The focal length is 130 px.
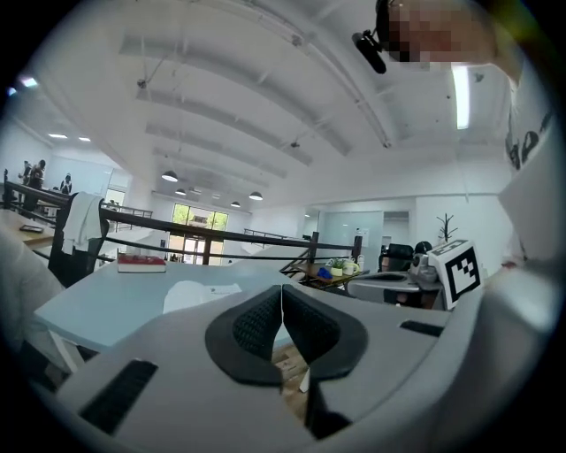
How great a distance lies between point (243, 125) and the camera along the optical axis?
310.7 cm

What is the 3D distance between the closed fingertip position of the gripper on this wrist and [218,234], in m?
1.212

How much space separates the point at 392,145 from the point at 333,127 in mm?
1471

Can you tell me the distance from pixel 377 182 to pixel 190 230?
3.736m

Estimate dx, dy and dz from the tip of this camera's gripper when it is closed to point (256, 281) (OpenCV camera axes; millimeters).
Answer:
(-172, 338, 726)

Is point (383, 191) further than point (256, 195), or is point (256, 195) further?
point (256, 195)

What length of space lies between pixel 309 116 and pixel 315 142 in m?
1.032

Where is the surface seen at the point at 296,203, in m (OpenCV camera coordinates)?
(0.572, -0.724, 4.993)

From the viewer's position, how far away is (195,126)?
10.071 feet

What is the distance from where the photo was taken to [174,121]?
2692mm

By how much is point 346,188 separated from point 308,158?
1862 mm

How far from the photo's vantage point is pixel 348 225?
17.029ft

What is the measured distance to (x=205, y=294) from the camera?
0.519m

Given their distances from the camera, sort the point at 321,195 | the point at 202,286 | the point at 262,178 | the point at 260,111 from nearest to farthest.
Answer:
the point at 202,286
the point at 260,111
the point at 321,195
the point at 262,178

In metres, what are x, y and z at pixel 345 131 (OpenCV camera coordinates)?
(1.555, -2.239, 2.700)

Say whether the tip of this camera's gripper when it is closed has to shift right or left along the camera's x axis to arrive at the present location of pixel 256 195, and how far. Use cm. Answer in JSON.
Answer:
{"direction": "left", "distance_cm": 98.1}

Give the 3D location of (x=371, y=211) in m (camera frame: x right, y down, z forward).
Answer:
(3.475, -0.462, 4.562)

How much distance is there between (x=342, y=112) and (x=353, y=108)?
0.831 feet

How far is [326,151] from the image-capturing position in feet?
12.374

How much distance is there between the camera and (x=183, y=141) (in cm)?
338.4

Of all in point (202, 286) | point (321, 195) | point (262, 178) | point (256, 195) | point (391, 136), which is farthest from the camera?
point (262, 178)

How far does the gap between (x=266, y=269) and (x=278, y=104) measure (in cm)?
290.1

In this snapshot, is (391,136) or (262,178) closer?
(391,136)

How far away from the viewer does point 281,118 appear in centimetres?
278.9

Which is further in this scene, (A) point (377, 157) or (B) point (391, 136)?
(A) point (377, 157)

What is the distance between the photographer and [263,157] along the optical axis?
466.8 cm

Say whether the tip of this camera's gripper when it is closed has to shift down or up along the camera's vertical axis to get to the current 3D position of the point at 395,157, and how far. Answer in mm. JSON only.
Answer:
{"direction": "up", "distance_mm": 1616}
